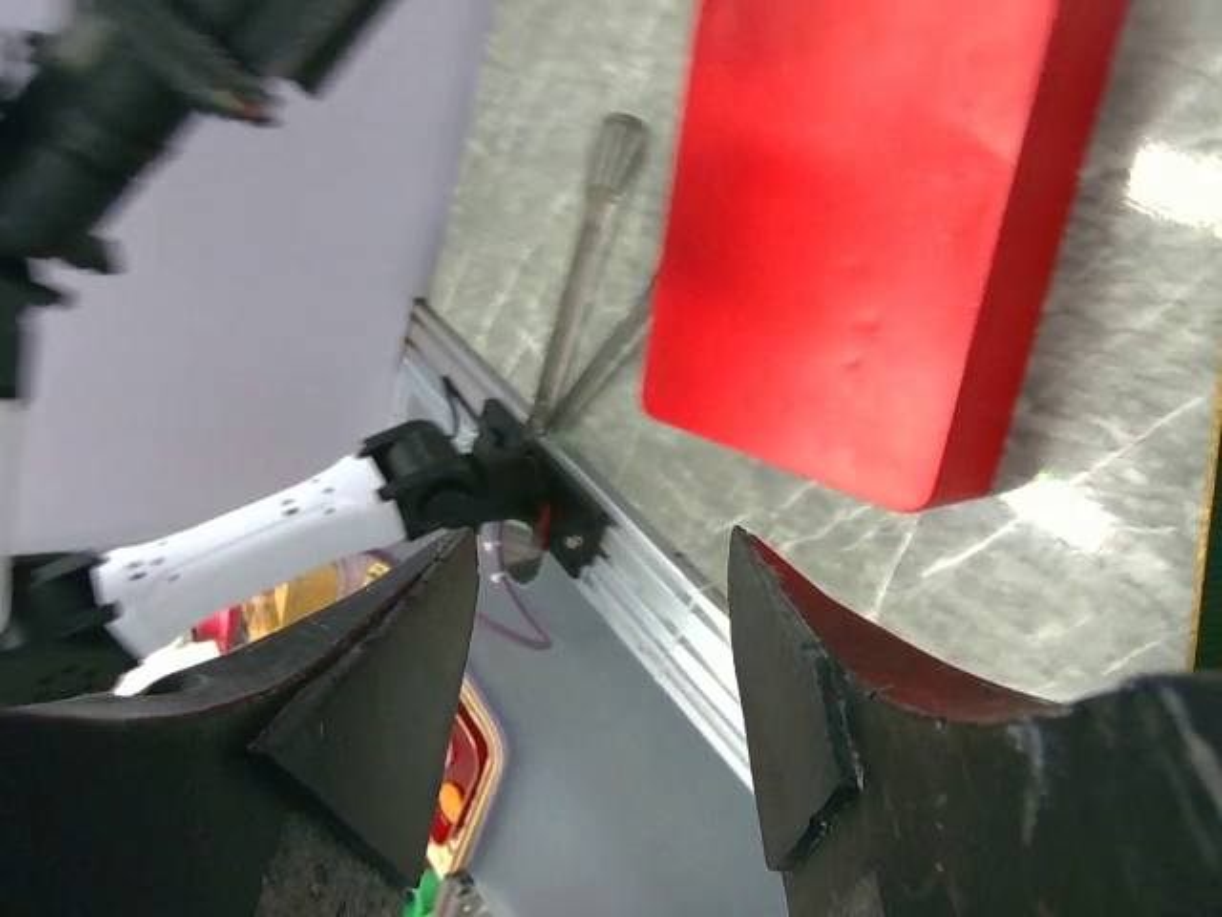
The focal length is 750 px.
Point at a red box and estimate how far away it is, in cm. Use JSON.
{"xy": [881, 151], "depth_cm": 33.9}
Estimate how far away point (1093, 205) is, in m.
0.336
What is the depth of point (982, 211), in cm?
30.7
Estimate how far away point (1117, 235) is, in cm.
33.0
